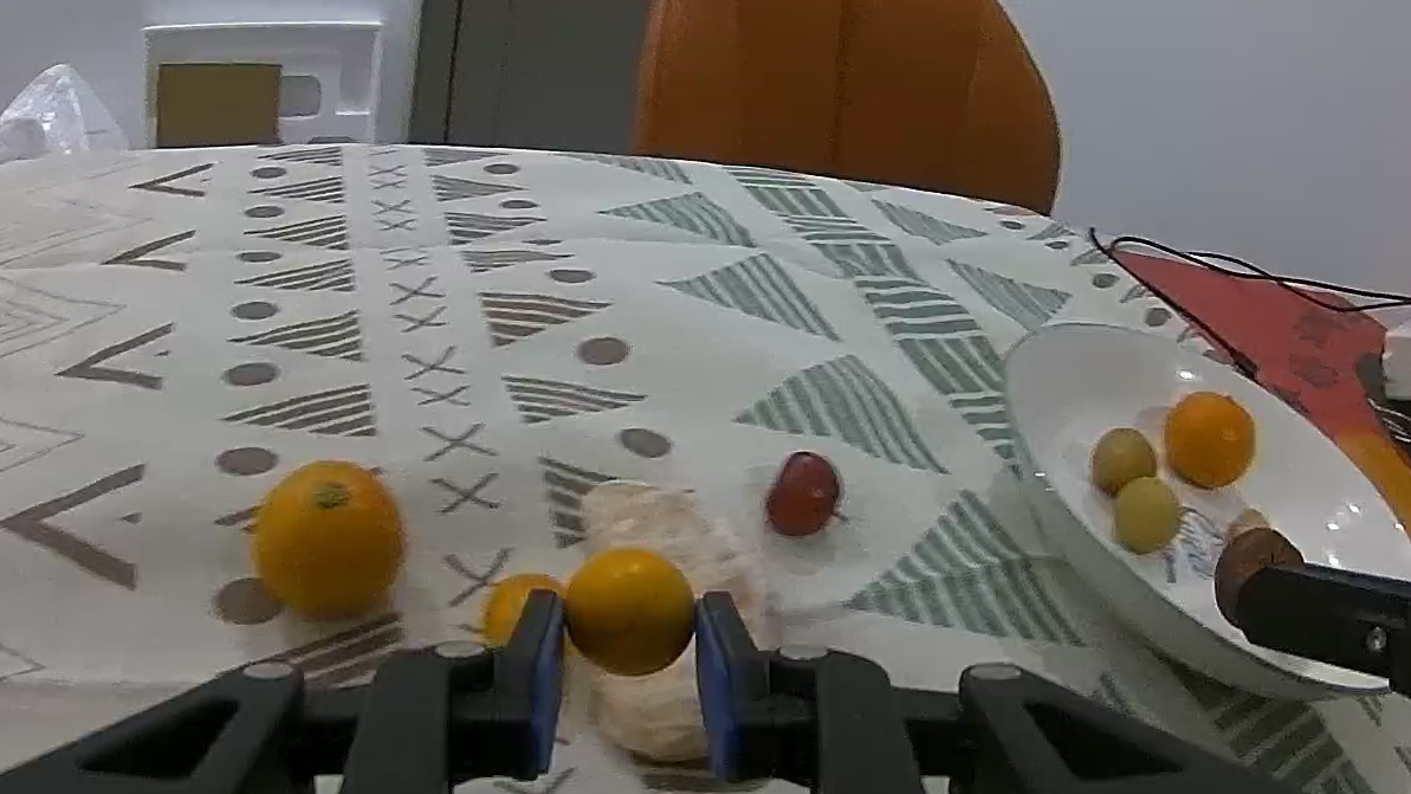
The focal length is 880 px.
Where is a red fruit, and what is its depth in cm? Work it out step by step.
Location: (806, 492)
Endpoints: (784, 535), (823, 458)
Span in the image = √((823 − 784)² + (535 − 458)²) = 86 px
Physical span ≈ 2.6 cm
Depth = focal length × physical span / span in the image = 880 × 2.6 / 86 = 26.6 cm
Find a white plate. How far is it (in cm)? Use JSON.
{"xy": [1074, 380], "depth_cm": 32.9}
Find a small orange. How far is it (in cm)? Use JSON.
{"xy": [1206, 433], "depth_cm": 30.7}
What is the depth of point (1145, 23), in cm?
98.1
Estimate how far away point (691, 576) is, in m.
0.222
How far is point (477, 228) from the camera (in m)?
0.392
